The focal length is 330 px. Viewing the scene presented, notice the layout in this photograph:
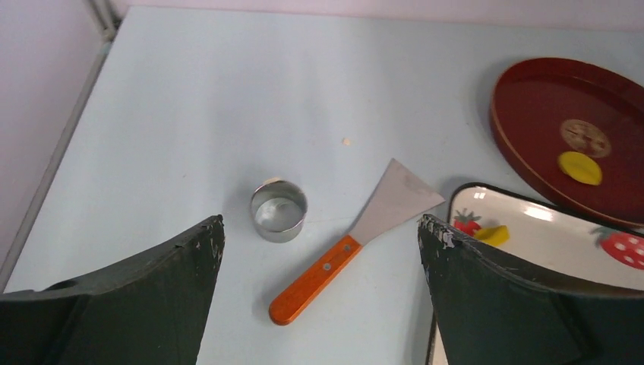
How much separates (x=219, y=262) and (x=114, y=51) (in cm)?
47.5

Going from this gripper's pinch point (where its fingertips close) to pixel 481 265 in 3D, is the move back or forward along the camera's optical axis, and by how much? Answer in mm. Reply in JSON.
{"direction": "back", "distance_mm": 59}

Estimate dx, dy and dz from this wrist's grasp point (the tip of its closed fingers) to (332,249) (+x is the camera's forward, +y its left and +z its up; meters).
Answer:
(0.184, -0.010, -0.048)

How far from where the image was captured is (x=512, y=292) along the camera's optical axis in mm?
75

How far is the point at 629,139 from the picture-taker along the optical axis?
479 millimetres

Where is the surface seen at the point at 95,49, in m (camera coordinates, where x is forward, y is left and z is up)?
(0.505, 0.358, 0.209)

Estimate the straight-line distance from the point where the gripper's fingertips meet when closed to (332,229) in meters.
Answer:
0.215

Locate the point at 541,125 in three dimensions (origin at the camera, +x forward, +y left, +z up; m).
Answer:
(0.476, -0.320, 0.085)

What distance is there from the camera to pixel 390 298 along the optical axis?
1.076ft

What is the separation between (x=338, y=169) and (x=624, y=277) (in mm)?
344

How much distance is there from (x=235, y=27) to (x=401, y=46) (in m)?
0.274

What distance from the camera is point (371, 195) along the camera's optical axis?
1.278ft

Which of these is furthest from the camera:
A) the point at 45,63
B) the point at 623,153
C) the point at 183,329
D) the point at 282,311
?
the point at 623,153

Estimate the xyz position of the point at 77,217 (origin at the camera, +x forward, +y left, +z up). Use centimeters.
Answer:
(33.8, 25.9, -3.6)

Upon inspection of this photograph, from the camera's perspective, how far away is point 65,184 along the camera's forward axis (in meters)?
0.356

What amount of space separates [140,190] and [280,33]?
33.3 cm

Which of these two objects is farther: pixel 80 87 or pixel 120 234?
pixel 80 87

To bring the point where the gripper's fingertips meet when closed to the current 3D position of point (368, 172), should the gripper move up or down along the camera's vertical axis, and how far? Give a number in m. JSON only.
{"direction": "up", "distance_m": 0.032}

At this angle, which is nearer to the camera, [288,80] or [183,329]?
[183,329]

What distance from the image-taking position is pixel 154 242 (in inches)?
13.16

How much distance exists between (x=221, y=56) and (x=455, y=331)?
491 mm

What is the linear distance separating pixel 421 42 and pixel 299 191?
37.9cm

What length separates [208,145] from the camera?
40.3 cm

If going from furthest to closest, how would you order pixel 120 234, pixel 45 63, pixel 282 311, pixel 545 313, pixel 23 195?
pixel 45 63 → pixel 23 195 → pixel 120 234 → pixel 282 311 → pixel 545 313

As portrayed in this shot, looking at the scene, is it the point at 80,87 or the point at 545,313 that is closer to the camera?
the point at 545,313

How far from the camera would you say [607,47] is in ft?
1.976

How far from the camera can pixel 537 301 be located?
6.6 cm
